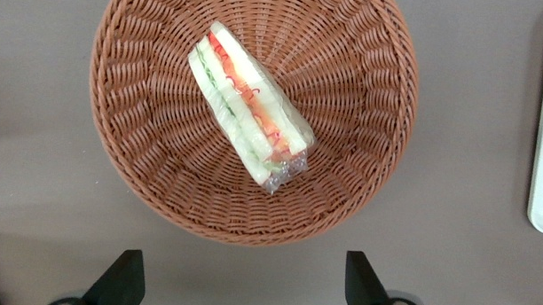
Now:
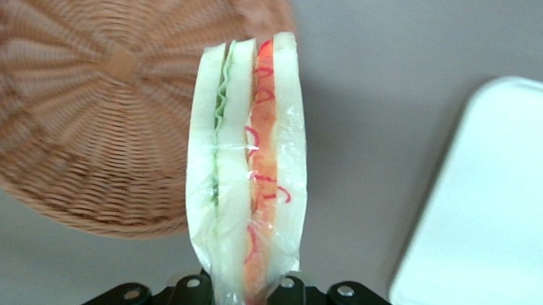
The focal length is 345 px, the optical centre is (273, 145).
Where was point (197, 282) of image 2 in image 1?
on the gripper
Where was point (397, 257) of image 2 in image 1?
[527, 180]
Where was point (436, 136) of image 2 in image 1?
[531, 63]
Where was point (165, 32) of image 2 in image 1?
[283, 59]
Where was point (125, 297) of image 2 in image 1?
on the gripper
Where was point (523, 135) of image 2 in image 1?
out of view
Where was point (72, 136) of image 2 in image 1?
[226, 172]
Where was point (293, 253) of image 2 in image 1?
moved
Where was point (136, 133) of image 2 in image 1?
hidden
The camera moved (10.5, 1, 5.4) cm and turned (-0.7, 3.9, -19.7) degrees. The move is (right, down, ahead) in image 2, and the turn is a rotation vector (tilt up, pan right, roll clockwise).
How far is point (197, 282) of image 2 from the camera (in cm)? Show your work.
Match in image 1: it moves with the camera, so can't triangulate
Depth ≈ 11.8 cm
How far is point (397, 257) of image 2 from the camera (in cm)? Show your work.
Match in image 1: (527, 180)
Lens distortion: small
Corrected for the turn = (527, 180) rotated by (0.7, -3.9, 19.7) degrees = (468, 250)
Disparity in x = 468 − 397 = 71 px
Pixels from centre = 468 − 273 = 195 px
Depth = (focal length × move right − pixels from centre × move ahead) ÷ disparity = (345 × 10.5 − 195 × 5.4) ÷ 71 = (3622.5 − 1053) ÷ 71 = 2569.5 ÷ 71 = 36.2 cm
